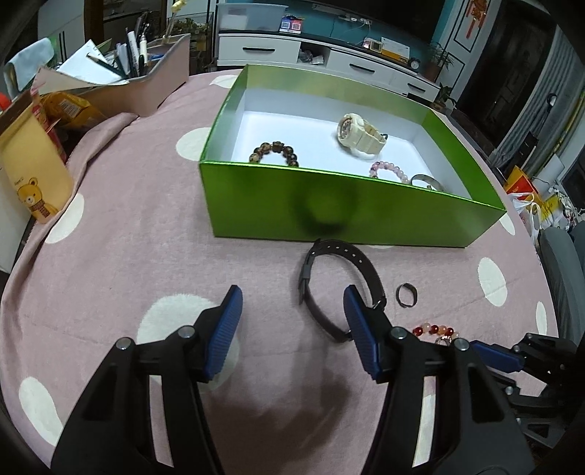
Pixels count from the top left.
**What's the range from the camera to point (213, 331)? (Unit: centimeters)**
7.9

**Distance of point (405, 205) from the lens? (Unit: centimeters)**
14.1

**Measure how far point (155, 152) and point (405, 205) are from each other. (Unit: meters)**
0.252

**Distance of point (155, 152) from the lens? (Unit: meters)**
0.208

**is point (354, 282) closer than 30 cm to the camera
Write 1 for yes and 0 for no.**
1

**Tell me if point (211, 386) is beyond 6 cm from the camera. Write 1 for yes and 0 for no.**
1

